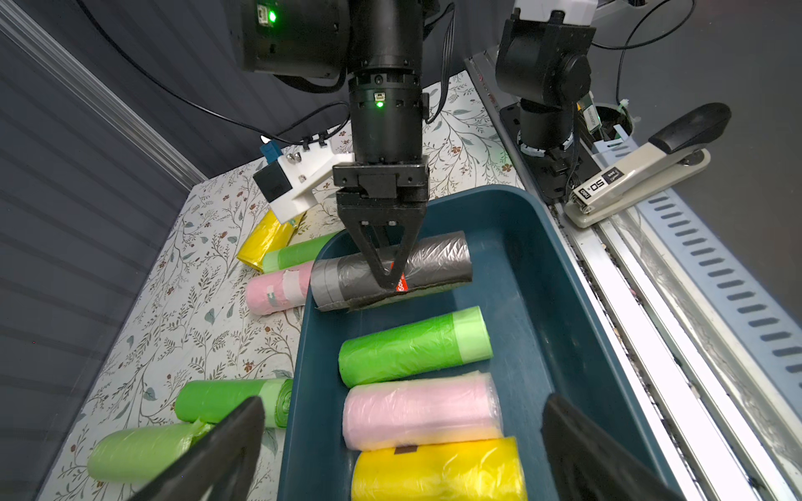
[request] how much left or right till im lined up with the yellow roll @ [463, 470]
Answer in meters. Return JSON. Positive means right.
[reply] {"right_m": 0.044}
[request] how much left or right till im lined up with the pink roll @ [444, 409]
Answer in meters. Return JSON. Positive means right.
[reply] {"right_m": 0.033}
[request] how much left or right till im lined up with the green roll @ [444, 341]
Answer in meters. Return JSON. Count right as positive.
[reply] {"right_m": 0.039}
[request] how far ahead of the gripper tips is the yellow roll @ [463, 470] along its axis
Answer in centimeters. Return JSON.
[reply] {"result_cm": 4.7}
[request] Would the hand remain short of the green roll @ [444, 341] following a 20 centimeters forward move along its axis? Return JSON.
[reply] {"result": false}
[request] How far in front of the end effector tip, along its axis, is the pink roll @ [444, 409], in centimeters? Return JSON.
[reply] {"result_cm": 7.7}
